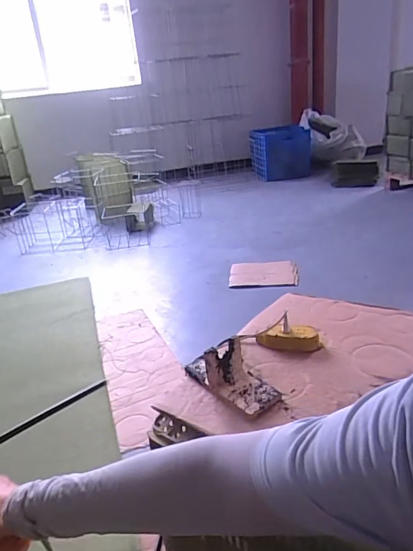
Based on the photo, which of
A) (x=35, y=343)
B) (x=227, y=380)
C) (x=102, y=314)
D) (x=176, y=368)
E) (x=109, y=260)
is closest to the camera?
(x=227, y=380)

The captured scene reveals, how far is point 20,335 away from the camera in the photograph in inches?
65.79

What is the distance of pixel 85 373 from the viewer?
56.02 inches

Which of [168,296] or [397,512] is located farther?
[168,296]

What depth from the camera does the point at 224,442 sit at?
40.8 cm

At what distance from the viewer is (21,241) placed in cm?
273.8

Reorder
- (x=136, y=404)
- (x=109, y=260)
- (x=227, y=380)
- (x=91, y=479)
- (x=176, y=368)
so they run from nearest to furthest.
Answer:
1. (x=91, y=479)
2. (x=227, y=380)
3. (x=136, y=404)
4. (x=176, y=368)
5. (x=109, y=260)

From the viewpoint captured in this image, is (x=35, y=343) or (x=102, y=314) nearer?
(x=35, y=343)

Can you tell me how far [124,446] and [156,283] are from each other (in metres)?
0.98

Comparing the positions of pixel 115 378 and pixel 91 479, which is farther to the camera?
pixel 115 378

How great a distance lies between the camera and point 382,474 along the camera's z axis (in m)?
0.28

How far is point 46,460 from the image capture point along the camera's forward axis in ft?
3.35

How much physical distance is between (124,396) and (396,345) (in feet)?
2.68

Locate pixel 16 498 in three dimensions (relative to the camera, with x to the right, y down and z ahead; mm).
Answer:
(-196, 230, 438)

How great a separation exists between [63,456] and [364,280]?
144.5 centimetres

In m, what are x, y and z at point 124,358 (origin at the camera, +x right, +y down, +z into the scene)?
(-0.293, 0.297, 1.523)

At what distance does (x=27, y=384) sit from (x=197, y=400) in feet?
2.55

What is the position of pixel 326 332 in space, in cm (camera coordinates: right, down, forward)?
(26.8, 12.9, 95.2)

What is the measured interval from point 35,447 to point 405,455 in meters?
0.98

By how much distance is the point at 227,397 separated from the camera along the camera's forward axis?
2.561 feet

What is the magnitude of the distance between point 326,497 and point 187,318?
4.886ft

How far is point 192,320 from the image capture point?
5.827ft

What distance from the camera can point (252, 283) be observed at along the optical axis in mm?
1990
